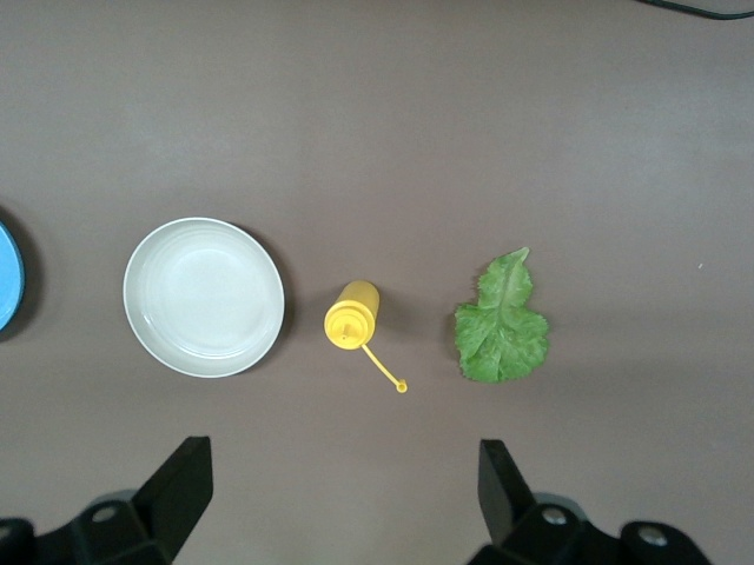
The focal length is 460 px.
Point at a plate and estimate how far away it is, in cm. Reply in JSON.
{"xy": [203, 287], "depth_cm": 56.6}
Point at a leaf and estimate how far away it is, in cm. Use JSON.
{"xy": [501, 341], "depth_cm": 54.6}
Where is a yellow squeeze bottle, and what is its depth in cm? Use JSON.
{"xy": [351, 317], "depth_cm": 41.6}
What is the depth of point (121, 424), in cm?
60.8
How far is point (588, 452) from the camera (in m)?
0.588
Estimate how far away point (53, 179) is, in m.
0.557
